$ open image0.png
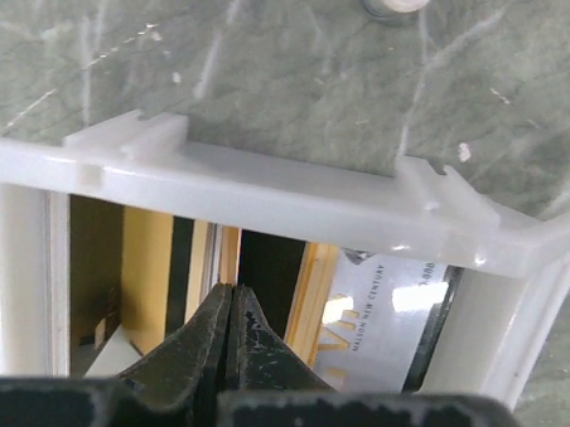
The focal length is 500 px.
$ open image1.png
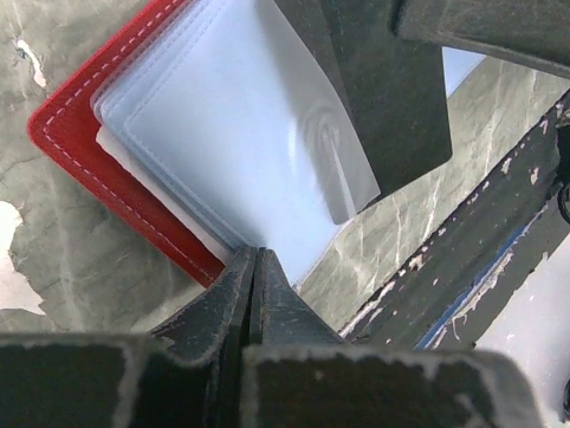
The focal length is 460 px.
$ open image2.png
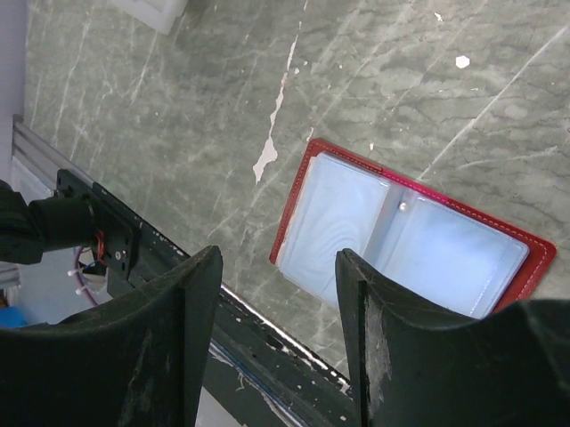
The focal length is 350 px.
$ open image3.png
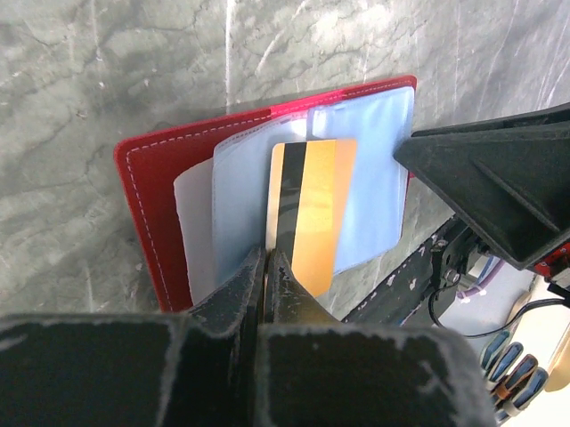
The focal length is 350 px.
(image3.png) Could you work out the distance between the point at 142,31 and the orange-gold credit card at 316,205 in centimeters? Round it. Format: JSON {"estimate_cm": 9}
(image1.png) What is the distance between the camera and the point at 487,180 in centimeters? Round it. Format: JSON {"estimate_cm": 25}
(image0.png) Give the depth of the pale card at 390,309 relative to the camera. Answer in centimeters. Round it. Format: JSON {"estimate_cm": 19}
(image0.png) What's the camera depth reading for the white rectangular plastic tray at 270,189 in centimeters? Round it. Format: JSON {"estimate_cm": 12}
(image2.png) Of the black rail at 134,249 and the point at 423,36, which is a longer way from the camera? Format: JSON {"estimate": "black rail at 134,249"}
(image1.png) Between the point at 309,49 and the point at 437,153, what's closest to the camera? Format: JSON {"estimate": "point at 309,49"}
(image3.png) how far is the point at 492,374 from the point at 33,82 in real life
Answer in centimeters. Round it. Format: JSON {"estimate_cm": 73}
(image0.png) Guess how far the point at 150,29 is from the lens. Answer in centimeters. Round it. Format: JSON {"estimate_cm": 18}
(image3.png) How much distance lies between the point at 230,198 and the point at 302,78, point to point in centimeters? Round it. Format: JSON {"estimate_cm": 6}
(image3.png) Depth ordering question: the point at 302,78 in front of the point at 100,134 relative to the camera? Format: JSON {"estimate": false}
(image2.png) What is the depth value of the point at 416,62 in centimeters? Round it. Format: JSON {"estimate_cm": 21}
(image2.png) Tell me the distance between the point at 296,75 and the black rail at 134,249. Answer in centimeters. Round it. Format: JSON {"estimate_cm": 27}
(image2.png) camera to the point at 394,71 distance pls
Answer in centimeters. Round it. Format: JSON {"estimate_cm": 21}
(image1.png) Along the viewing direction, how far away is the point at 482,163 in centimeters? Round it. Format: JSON {"estimate_cm": 24}
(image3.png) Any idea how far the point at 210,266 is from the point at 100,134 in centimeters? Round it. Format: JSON {"estimate_cm": 6}
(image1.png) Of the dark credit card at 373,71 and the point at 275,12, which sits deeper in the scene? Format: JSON {"estimate": "dark credit card at 373,71"}
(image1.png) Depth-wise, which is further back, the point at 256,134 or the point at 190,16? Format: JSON {"estimate": "point at 256,134"}
